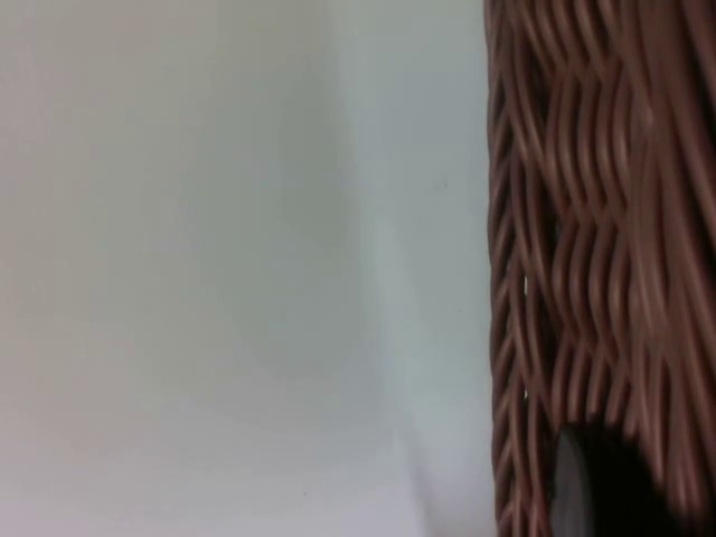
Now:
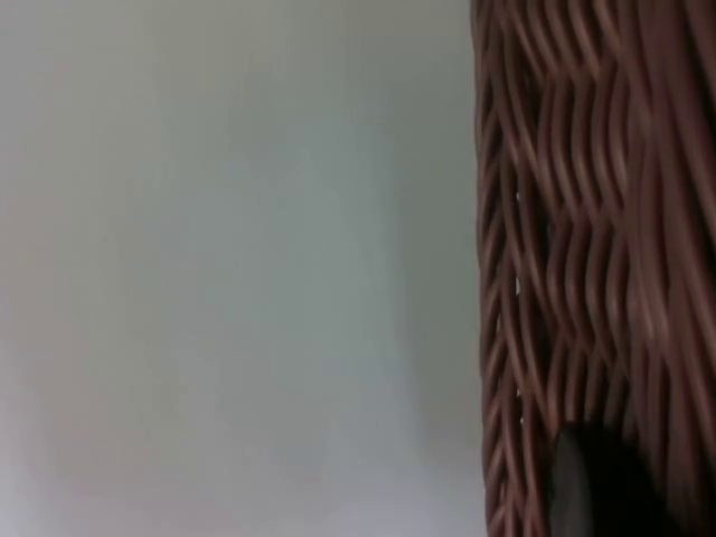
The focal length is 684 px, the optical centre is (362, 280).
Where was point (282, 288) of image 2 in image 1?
[315, 289]
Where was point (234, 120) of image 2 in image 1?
[293, 182]
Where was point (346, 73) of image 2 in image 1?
[364, 160]
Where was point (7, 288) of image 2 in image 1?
[152, 267]
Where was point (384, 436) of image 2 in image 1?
[377, 400]
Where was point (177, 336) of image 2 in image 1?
[247, 311]
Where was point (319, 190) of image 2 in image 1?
[343, 230]
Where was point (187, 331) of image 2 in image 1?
[253, 309]
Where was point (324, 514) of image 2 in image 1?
[333, 447]
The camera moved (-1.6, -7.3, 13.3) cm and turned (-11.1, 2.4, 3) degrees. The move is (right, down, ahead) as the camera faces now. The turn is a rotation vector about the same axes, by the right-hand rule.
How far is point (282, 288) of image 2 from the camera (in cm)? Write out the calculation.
Match in image 1: (315, 289)
Lens distortion: small
Without the rotation = (315, 289) rotated by (11.1, -2.4, -3) degrees = (282, 158)
Parallax in y = 158 - 288 = -130 px
Pixels from centre = 158 - 280 = -122 px
Depth = (focal length * move down - pixels from centre * move ahead) / parallax = (684 * (-7.3) - (-122) * 13.3) / (-130) = (-4993.2 - (-1622.6)) / (-130) = -3370.6 / (-130) = 25.9 cm
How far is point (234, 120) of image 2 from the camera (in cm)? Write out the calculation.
Match in image 1: (293, 182)
Lens distortion: small
Without the rotation = (293, 182) rotated by (11.1, -2.4, -3) degrees = (251, 45)
Parallax in y = 45 - 120 = -75 px
Pixels from centre = 45 - 280 = -235 px
Depth = (focal length * move down - pixels from centre * move ahead) / parallax = (684 * (-7.3) - (-235) * 13.3) / (-75) = (-4993.2 - (-3125.5)) / (-75) = -1867.7 / (-75) = 24.9 cm
